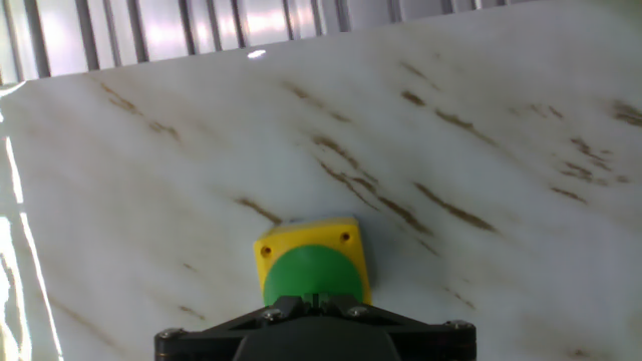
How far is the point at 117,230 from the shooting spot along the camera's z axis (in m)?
0.359

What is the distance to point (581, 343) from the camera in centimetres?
35.4

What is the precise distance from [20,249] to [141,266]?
3.86 inches

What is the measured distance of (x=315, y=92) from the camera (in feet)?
1.156

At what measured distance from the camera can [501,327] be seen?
355mm

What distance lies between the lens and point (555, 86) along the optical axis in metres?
0.348

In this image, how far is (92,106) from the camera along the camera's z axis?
14.02 inches

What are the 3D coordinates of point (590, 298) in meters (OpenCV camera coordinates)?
(0.207, 0.094, 0.353)

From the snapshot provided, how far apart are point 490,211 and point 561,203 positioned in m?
0.054

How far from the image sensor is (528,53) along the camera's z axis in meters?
0.348

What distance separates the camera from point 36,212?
36.0cm

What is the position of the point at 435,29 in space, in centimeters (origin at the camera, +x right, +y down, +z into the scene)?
(8.6, -11.3, 34.9)

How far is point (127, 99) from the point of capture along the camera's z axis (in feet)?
1.166

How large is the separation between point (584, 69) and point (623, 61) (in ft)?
0.100

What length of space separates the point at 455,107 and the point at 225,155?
0.601ft

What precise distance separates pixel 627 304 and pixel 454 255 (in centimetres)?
13.9

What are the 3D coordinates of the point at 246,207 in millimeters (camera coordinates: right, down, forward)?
(-61, 24, 356)

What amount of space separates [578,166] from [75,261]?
0.399 meters
